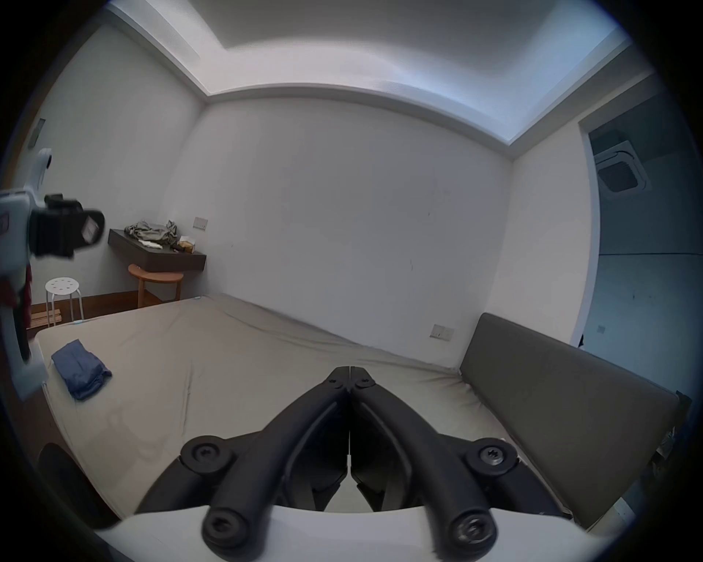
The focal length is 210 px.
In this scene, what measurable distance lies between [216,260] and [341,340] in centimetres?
121.8

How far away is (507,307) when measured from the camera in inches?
44.74

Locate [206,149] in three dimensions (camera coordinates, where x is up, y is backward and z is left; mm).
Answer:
(1304, -1444, 1431)

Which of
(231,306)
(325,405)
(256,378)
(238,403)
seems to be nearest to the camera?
(325,405)

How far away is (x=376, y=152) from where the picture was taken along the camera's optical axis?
1373 mm

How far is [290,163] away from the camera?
1.421 metres

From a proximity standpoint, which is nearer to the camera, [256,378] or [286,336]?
[256,378]

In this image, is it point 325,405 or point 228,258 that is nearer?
point 325,405

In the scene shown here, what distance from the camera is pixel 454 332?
1417 millimetres

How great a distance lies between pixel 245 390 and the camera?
62.0cm

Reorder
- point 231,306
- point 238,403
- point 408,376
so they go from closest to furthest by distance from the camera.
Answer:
point 238,403 → point 408,376 → point 231,306

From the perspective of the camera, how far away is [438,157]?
52.83 inches

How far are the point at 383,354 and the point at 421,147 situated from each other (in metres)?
1.585

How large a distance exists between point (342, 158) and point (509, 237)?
1410 millimetres

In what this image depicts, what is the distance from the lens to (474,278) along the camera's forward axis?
1.386m

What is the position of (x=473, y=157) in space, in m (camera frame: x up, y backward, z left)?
(1.019, -1.316, -1.004)

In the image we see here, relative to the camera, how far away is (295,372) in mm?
861

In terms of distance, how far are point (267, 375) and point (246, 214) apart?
1262mm

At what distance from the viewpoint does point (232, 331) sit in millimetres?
997

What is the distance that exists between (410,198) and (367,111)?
2.838 feet

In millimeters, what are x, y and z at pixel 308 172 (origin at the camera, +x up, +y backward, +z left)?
(824, -1417, 323)

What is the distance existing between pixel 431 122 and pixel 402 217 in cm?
91.7

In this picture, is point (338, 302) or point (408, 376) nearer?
point (408, 376)
